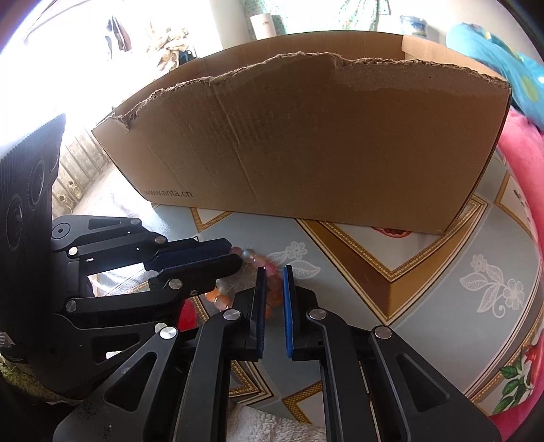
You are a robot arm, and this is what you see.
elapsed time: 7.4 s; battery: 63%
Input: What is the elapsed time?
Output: The elapsed time is 7.4 s.
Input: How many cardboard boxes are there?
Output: There is one cardboard box.
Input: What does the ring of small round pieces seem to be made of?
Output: Beads
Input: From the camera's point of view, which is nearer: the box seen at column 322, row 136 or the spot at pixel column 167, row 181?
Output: The box seen at column 322, row 136.
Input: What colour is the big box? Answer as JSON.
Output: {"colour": "brown"}
